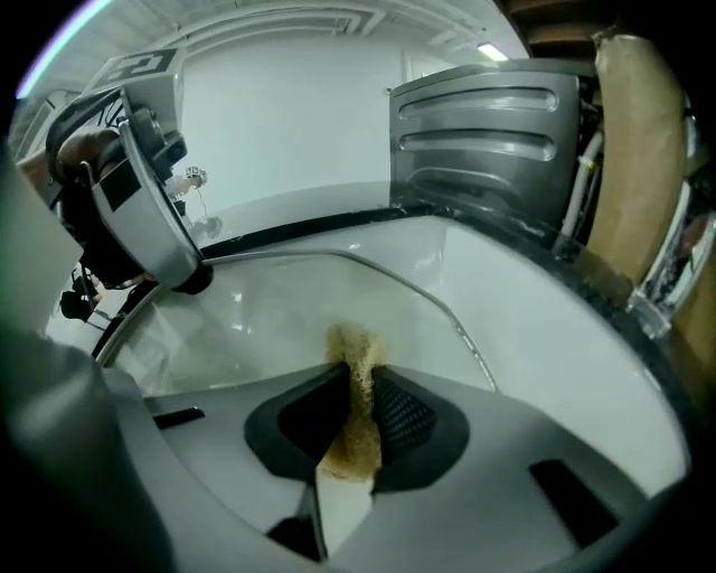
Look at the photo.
Estimate the distance from the camera to the sponge seen at (355,386). Measure in inches. A rough figure will do. Format: JSON
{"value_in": 4}

I'd like to know which is nearer the camera: point (341,369) or the spot seen at (269,325). Format: JSON
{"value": "point (341,369)"}

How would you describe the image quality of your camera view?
The view has strong fisheye distortion with dark corners, and it looks a little soft and hazy.

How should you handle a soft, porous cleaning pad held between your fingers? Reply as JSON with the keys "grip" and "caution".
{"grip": "gentle but secure", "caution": "avoid squeezing too hard, as it compresses easily and may release liquid"}

What distance is there between the sponge seen at (355,386) and the spot seen at (269,325) (inches)? A rough figure will do. Format: JSON
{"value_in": 4}

depth of point (350,411)
Measure in inches. A rough figure will do. Format: JSON
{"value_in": 4}

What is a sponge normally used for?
A sponge is normally used for wiping and scrubbing things clean.

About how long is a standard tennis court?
About 24 metres (78 feet)

